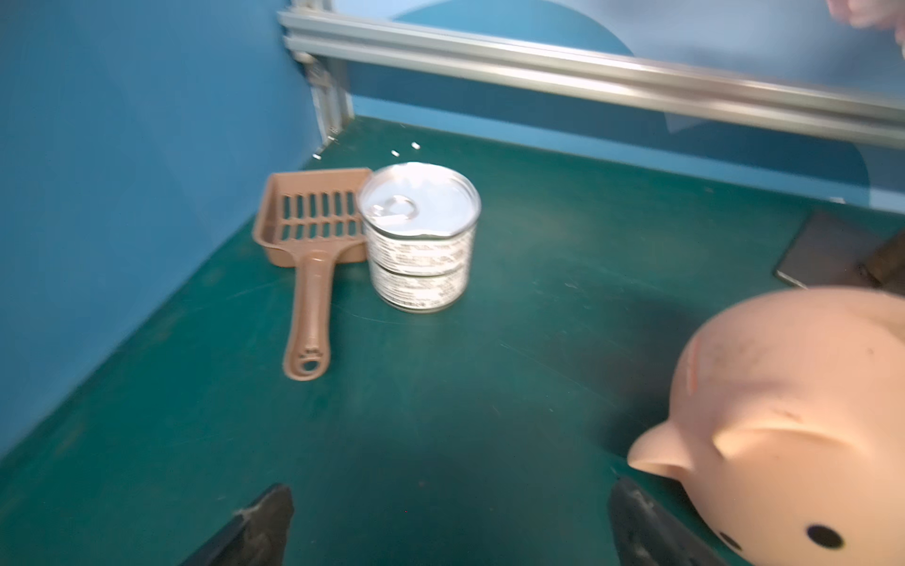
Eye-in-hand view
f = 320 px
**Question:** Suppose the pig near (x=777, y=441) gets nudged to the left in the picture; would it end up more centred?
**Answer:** Yes.

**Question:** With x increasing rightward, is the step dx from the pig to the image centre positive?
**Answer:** No.

